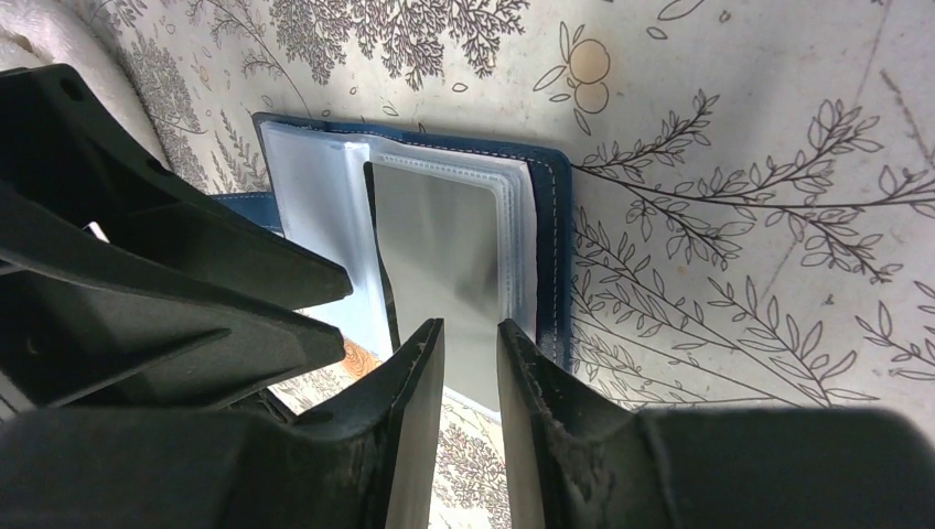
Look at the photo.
Report fingertip-to-towel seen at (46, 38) range. Answer in cm.
Answer:
31.2
